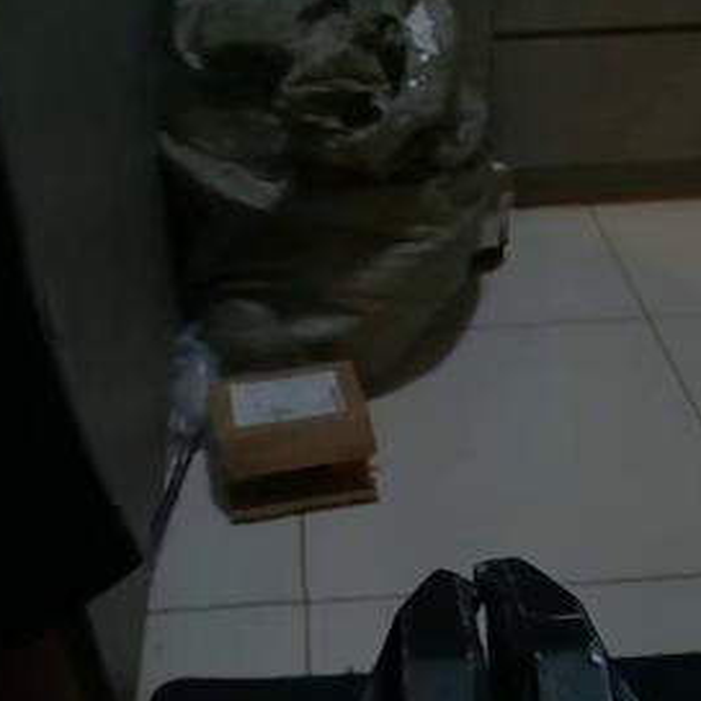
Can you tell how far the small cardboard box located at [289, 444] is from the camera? ~132.0 cm
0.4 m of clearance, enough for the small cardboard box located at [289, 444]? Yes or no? Yes
